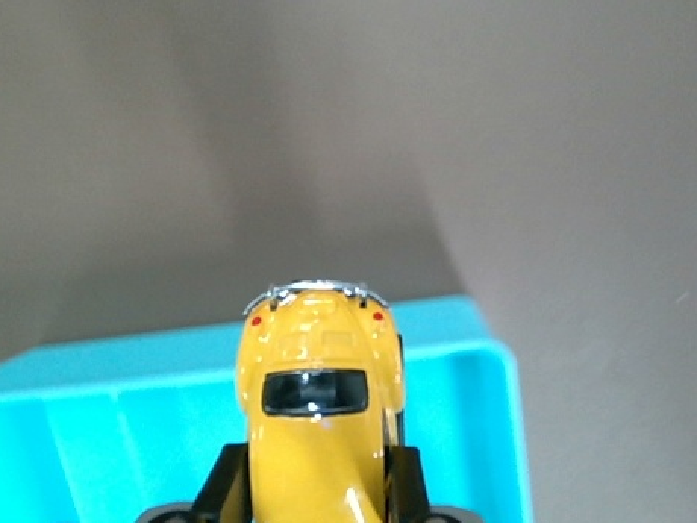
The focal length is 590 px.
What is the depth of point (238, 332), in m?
0.34
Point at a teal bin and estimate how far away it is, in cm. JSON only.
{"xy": [88, 432], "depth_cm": 40.0}
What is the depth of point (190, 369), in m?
0.26
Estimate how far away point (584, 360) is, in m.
0.36
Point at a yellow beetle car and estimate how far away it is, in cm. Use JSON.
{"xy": [320, 352], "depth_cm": 15.4}
